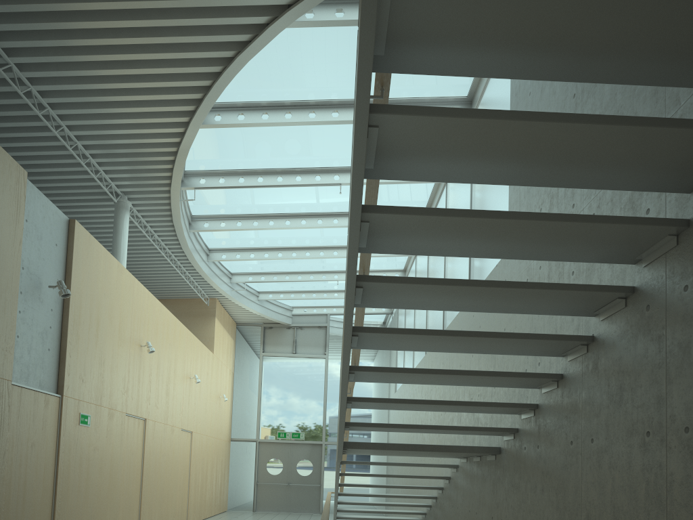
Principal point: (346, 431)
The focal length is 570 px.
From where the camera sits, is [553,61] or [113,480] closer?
[553,61]

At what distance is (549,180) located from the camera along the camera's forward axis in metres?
2.57

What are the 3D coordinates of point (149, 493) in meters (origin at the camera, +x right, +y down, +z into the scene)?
(-3.34, 1.05, 9.74)

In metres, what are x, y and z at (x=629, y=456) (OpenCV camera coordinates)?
(1.53, 0.13, 3.10)

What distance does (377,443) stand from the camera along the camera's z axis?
5.49 m

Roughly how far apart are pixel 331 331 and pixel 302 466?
4208 millimetres

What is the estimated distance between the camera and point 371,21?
1.78 meters

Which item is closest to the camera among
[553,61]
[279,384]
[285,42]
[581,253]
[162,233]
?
[553,61]

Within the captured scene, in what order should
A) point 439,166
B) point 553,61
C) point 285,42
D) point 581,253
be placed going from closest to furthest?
1. point 553,61
2. point 439,166
3. point 581,253
4. point 285,42

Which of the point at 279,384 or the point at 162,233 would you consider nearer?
the point at 162,233

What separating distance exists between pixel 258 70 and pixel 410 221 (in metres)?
5.24

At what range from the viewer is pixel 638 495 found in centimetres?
300

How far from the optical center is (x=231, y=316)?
16.6m

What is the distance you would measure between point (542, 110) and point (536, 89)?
1.05ft

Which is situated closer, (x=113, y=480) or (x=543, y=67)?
(x=543, y=67)

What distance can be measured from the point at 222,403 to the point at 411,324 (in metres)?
5.93

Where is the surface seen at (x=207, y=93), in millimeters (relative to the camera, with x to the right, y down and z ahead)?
(-1501, -3650, 6203)

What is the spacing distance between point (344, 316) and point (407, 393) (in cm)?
963

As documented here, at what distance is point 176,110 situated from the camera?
6.52m

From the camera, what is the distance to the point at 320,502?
675 inches

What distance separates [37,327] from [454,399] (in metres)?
5.05

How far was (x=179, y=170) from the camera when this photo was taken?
7.81m

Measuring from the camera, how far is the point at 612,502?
3278 mm
